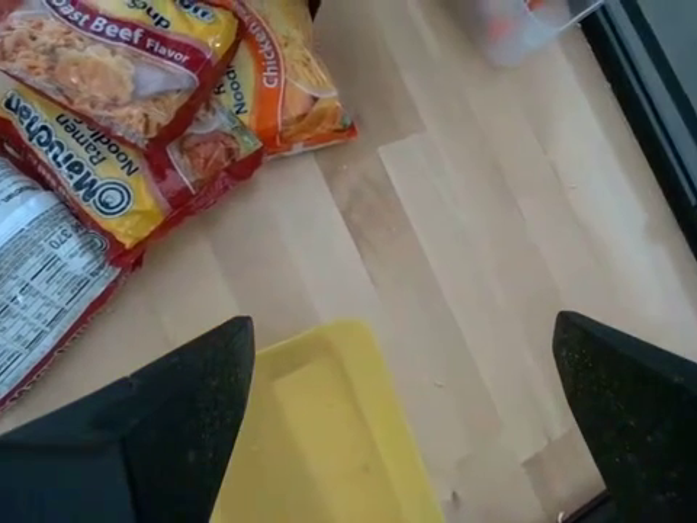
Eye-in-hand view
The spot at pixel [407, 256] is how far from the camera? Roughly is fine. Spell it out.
Thirty-five centimetres
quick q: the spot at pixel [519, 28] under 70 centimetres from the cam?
Yes
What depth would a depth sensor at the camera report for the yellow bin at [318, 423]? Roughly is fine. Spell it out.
Thirty-two centimetres
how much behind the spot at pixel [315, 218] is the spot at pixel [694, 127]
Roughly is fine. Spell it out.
One hundred twenty-eight centimetres
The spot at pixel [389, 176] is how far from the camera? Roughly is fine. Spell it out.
Thirty-six centimetres
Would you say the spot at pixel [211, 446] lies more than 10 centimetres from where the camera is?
No
